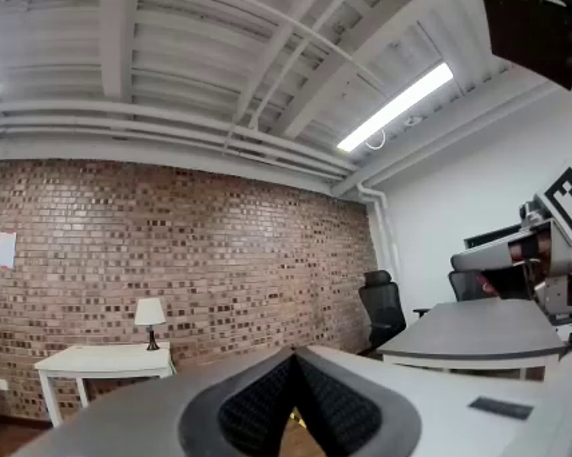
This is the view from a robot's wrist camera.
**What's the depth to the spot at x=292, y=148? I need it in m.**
About 2.01 metres.

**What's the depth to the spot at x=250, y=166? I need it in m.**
About 2.23 metres.

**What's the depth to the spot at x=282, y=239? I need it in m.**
About 2.17 metres.

